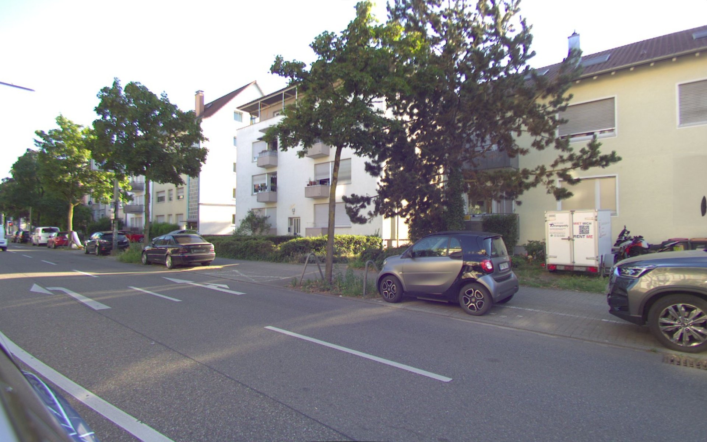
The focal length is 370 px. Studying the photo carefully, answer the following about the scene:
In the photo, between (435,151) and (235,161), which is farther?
(235,161)

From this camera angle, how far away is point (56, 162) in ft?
89.7

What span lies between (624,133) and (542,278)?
8.27m

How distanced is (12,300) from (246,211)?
80.3ft

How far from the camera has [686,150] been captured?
13358mm

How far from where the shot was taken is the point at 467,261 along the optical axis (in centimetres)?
696

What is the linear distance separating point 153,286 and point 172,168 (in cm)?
847

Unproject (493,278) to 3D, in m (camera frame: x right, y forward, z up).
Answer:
(2.70, 6.81, -1.06)

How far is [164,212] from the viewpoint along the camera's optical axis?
42.1 metres

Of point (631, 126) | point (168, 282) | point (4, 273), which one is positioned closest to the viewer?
point (168, 282)

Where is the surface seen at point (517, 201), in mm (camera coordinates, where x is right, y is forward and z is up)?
(7916, 17171, 824)

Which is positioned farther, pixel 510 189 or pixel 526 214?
pixel 526 214

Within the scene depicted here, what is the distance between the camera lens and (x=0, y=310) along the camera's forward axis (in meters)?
6.71

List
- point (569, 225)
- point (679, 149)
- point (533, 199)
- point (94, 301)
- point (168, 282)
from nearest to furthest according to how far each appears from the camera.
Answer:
point (94, 301) < point (569, 225) < point (168, 282) < point (679, 149) < point (533, 199)

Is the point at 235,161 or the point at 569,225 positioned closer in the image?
the point at 569,225

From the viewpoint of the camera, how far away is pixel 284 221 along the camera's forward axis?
28567mm

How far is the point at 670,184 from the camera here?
13.6 metres

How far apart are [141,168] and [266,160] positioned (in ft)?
35.5

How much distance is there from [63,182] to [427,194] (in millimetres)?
28828

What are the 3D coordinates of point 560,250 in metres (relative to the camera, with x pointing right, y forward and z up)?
(6.19, 10.70, -0.88)

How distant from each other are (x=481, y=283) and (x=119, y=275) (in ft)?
39.1

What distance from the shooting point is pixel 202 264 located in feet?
52.5

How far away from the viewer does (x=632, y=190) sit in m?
14.4
